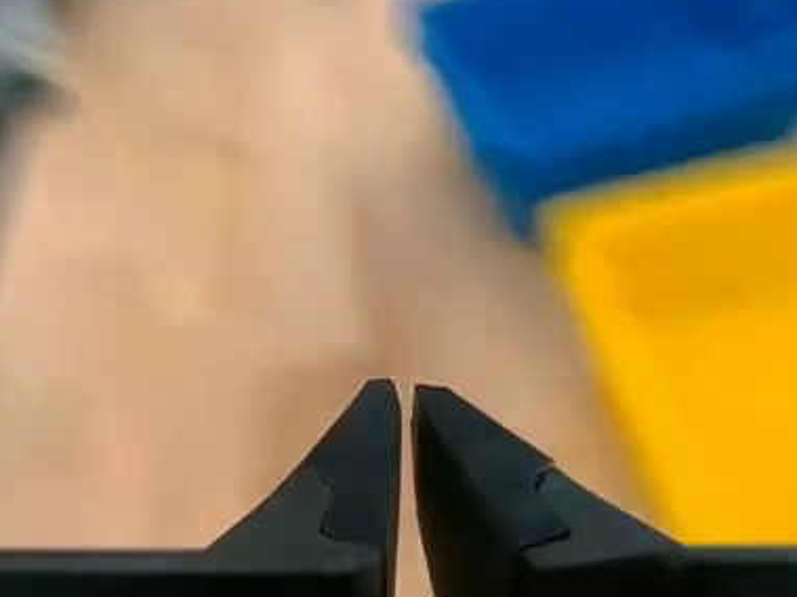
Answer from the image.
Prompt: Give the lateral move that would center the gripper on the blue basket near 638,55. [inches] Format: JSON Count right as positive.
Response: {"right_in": 5.2}

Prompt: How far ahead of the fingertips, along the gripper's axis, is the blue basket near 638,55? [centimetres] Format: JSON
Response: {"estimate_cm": 25.6}

